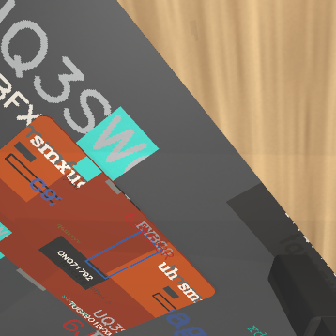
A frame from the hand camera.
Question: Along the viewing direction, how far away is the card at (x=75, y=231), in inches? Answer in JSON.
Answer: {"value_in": 4.6}

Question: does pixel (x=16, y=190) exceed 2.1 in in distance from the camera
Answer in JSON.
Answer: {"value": true}

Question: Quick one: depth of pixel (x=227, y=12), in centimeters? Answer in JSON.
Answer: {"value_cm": 8.4}

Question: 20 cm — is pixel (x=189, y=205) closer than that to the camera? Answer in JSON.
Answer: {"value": true}

